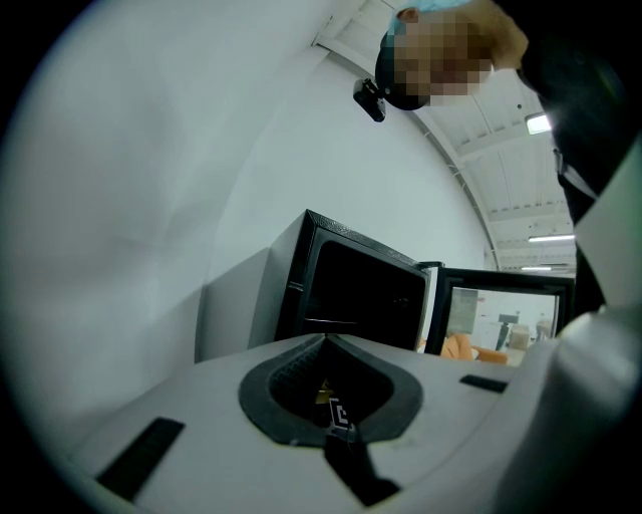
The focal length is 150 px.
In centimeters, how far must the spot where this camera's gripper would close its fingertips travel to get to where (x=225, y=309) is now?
43.1

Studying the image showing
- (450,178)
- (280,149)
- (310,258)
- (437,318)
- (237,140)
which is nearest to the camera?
(310,258)

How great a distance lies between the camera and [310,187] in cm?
56.0

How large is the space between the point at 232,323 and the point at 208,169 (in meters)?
0.492

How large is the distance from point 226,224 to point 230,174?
6.54 inches

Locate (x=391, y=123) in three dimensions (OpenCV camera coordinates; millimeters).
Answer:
(551, -1038, 894)

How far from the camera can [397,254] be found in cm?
30.0

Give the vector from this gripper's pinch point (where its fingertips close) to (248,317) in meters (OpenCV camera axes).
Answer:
(-0.239, 0.141, 0.324)

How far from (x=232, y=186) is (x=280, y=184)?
16.6cm

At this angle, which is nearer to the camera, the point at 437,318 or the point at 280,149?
the point at 437,318

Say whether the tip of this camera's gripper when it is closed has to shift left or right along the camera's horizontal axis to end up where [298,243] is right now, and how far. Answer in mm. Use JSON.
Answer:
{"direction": "left", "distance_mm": 40}

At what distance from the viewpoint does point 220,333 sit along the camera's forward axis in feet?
1.268

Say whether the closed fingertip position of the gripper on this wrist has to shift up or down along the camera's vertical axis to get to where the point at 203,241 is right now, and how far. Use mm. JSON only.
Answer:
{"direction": "up", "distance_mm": 97}

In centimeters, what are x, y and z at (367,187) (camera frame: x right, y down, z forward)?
(23.4, -35.0, 70.7)

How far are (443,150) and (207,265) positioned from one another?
245.6cm

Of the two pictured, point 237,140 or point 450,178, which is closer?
point 237,140

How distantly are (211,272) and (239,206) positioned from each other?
0.729 feet

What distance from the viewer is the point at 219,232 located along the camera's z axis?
0.401 m

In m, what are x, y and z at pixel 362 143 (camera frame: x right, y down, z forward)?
(0.232, -0.637, 0.718)

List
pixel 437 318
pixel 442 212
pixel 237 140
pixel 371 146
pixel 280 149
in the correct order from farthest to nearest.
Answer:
1. pixel 442 212
2. pixel 371 146
3. pixel 280 149
4. pixel 237 140
5. pixel 437 318

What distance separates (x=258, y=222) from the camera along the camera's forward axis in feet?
1.524

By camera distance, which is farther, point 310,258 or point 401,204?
point 401,204

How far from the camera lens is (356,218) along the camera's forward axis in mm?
662

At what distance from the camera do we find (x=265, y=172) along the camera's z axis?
476 mm

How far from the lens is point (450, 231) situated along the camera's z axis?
4.108 ft

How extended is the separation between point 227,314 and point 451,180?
248.4 cm

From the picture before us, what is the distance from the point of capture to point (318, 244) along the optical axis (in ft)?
0.688
